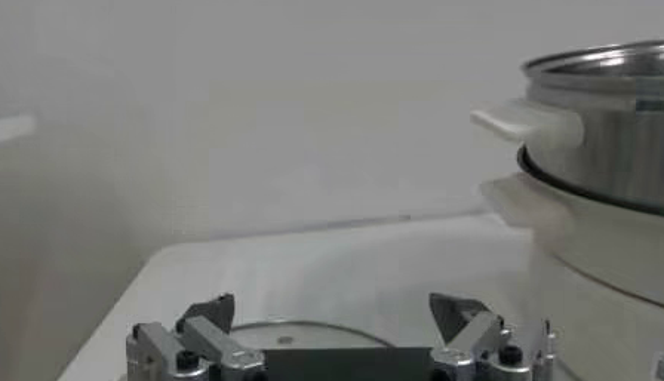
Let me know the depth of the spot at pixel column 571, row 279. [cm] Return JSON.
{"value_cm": 33.8}
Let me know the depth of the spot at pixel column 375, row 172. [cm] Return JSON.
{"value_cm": 66.8}
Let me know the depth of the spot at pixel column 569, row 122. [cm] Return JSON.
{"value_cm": 29.7}
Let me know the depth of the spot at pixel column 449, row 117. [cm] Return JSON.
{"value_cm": 64.7}
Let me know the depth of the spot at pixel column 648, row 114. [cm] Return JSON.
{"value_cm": 26.1}
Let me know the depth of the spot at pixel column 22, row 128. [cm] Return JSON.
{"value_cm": 52.4}
